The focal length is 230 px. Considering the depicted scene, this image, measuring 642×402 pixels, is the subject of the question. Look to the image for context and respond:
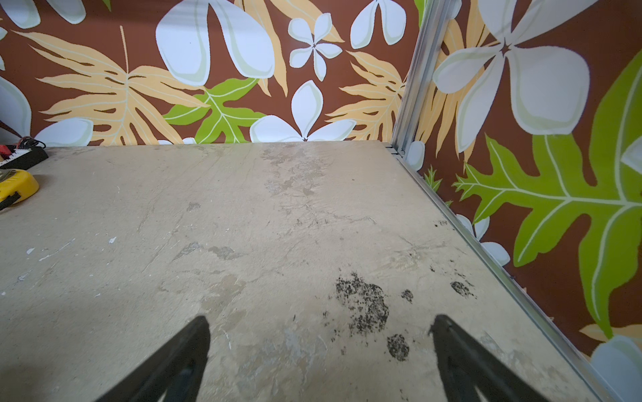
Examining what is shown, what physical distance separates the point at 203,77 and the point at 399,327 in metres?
0.46

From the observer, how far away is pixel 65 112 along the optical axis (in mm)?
396

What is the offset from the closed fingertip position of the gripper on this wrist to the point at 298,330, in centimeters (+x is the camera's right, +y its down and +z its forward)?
(-1.8, 5.3, 9.8)

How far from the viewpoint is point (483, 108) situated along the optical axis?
1.095ft

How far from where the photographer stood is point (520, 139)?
0.937ft

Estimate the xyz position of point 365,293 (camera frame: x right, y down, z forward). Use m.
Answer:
(0.044, 0.086, 0.221)

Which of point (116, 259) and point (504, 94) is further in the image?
point (504, 94)

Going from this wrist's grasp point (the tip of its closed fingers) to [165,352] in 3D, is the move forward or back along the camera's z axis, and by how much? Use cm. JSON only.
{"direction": "back", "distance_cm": 2.2}

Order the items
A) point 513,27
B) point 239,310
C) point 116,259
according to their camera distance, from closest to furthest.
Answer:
point 239,310 → point 116,259 → point 513,27

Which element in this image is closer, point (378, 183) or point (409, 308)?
point (409, 308)

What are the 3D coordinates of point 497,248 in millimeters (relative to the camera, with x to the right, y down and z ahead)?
(255, 65, 326)

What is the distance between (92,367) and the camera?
0.535 ft

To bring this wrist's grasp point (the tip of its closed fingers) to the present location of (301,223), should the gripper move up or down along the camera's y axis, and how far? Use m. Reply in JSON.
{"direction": "up", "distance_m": 0.023}

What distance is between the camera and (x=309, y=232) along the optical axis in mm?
277

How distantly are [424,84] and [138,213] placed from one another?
0.52 m

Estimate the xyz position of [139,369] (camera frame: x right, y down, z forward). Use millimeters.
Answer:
(-53, 47, 67)

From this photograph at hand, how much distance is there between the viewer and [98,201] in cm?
29.3

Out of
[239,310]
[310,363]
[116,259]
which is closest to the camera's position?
[310,363]

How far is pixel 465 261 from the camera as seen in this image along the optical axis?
0.851 feet

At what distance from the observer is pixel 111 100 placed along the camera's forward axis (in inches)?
15.63

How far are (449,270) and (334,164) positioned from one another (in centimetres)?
23.6

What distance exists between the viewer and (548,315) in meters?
0.27

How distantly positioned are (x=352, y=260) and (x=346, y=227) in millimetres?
48

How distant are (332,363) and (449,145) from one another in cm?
38.5

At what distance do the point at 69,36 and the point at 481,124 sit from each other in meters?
0.64

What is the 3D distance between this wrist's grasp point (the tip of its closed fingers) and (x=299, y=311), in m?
0.12

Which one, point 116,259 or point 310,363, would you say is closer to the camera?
point 310,363
